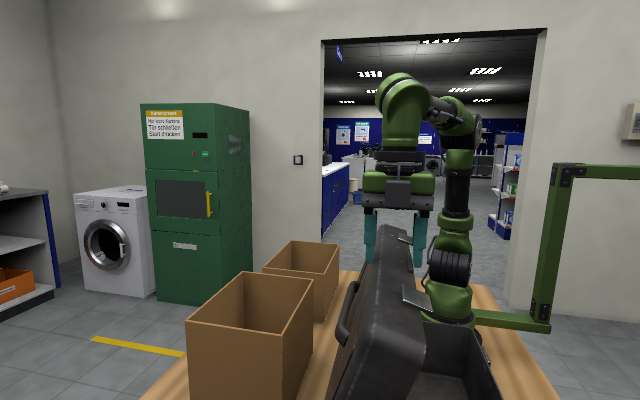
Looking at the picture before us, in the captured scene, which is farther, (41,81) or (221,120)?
(41,81)

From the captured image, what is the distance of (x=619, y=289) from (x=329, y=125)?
39.418ft

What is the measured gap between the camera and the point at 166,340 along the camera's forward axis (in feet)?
6.691

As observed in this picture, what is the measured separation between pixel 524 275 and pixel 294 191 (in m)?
1.980

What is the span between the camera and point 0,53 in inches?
104.35

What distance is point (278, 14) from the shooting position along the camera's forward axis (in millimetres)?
2513

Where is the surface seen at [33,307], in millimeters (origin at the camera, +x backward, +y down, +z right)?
(-2402, 831, -2215)

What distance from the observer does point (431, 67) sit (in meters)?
6.633

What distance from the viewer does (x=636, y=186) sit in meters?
2.184

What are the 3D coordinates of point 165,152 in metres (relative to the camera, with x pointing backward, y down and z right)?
(-2.270, -0.347, -1.129)

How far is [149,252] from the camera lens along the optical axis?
2569mm

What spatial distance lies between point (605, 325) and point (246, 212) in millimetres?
2902

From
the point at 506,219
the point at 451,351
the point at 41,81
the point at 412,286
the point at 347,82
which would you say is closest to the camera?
the point at 412,286

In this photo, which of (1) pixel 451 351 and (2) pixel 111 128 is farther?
(2) pixel 111 128

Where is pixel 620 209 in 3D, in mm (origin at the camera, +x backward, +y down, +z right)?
(-2229, 68, 2157)

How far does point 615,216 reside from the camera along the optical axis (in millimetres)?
2244

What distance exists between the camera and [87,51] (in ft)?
9.707

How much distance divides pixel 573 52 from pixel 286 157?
2.205m

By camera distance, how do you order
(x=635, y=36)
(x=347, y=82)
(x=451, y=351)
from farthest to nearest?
(x=347, y=82) > (x=635, y=36) > (x=451, y=351)

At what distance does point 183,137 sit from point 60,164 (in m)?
1.948

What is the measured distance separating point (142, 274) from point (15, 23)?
2.509 meters

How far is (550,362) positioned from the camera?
6.222ft
